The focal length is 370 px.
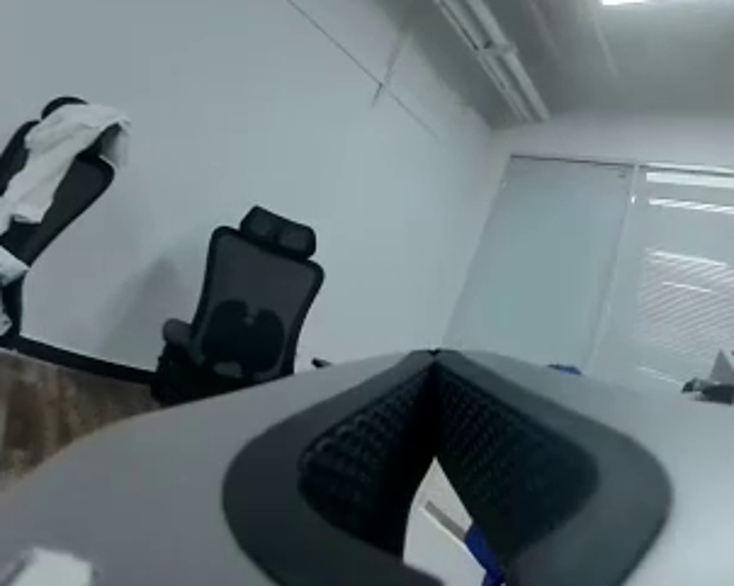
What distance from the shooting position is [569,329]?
2352 millimetres

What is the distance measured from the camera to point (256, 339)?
1.561 meters

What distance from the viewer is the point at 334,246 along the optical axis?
233.3 cm

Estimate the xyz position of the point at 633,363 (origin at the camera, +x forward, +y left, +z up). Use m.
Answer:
(2.034, -1.635, -0.556)

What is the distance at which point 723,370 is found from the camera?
0.215 meters

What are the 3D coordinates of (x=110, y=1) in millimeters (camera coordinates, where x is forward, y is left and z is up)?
(1114, 1193, 1124)

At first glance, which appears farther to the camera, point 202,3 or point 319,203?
point 319,203

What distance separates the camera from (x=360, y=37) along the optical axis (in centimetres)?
191.5

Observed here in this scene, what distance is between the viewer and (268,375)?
5.257 feet

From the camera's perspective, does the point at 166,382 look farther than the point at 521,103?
No

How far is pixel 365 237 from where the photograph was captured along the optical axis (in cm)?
245.4

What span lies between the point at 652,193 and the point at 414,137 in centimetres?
180.6

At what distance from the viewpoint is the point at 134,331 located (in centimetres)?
178.0

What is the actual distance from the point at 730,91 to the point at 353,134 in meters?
2.816

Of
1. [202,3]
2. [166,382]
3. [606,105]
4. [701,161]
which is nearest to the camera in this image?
[166,382]

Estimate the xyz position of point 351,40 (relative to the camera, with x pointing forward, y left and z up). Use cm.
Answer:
(188.7, 15.0, 152.1)

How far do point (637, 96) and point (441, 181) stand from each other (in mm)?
1795

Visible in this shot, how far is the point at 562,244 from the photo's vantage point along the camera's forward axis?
8.097ft

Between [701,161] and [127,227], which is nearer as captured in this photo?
[127,227]

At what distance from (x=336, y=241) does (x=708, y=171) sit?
259.6 cm

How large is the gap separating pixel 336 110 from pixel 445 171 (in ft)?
3.687

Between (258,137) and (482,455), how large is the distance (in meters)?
1.996

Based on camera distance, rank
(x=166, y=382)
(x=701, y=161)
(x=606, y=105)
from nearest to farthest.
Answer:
(x=166, y=382)
(x=701, y=161)
(x=606, y=105)
